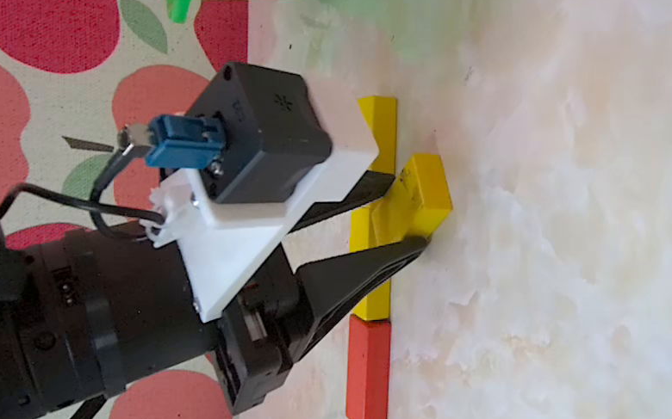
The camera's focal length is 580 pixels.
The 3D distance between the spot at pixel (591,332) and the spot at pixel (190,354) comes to 155 millimetres.
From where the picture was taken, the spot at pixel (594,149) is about 182 millimetres away.
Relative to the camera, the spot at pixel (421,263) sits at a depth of 308 millimetres.
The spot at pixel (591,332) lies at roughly 183 millimetres from the camera.
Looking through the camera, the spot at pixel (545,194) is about 208 millimetres away.
